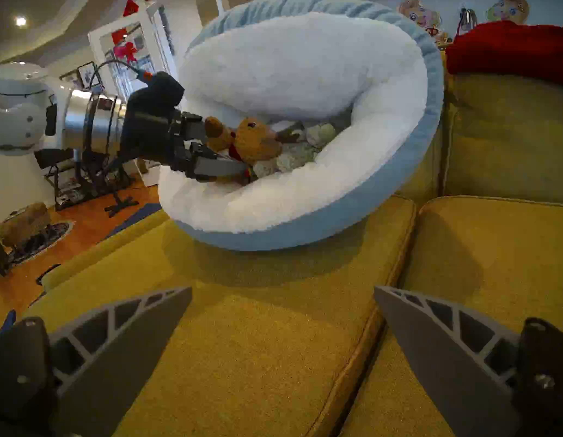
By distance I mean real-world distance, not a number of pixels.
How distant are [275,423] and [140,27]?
3718 millimetres

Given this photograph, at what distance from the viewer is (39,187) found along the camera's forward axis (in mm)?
3594

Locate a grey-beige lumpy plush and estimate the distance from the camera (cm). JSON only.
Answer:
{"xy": [293, 157], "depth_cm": 35.9}

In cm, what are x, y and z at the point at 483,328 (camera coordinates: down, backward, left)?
(3.0, -6.4, -5.5)

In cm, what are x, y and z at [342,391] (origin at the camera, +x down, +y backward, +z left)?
(17.3, -25.0, -6.2)

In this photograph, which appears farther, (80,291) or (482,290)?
(80,291)

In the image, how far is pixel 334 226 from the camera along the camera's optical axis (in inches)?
12.44

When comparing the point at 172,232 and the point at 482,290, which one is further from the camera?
the point at 172,232

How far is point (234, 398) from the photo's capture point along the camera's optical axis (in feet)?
0.759

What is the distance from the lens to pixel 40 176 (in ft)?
11.775

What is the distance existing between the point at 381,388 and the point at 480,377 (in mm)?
216

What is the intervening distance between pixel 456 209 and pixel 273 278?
0.313 m

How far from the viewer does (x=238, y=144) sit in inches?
14.84

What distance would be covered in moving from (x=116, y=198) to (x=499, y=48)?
11.621ft

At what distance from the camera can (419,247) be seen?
377 mm

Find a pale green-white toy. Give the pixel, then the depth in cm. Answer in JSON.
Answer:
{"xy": [320, 133], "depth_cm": 38.9}

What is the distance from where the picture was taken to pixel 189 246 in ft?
1.593

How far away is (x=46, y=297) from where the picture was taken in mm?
445
